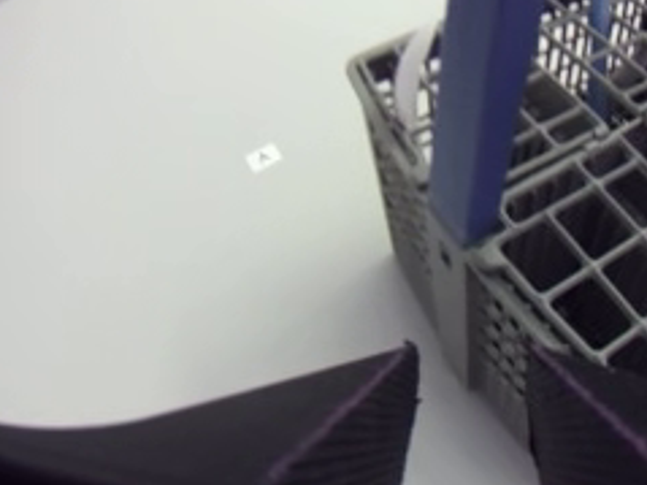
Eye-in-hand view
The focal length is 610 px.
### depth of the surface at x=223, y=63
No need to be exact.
~40 cm.

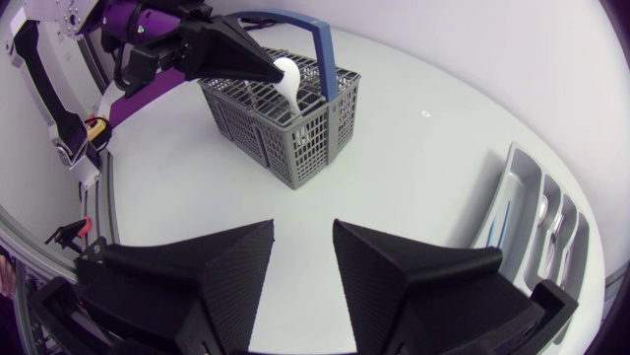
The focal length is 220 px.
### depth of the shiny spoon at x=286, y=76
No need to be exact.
~19 cm.

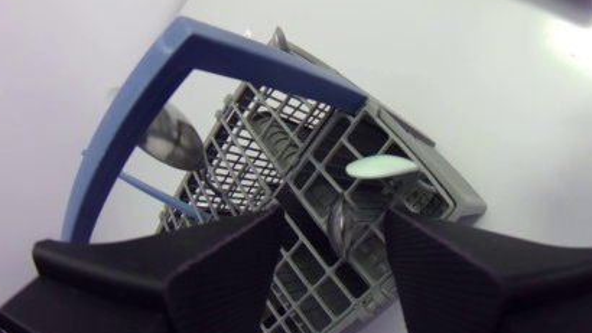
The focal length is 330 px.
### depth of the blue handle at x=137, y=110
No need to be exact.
~9 cm.

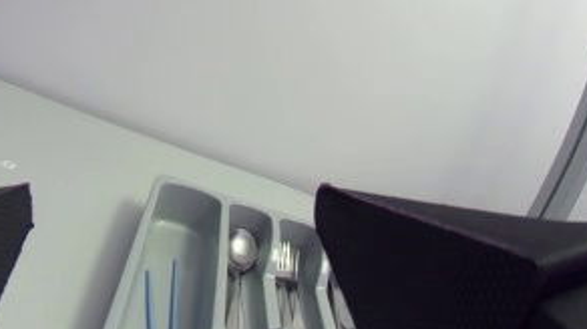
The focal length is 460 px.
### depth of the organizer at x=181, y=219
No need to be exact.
~55 cm.

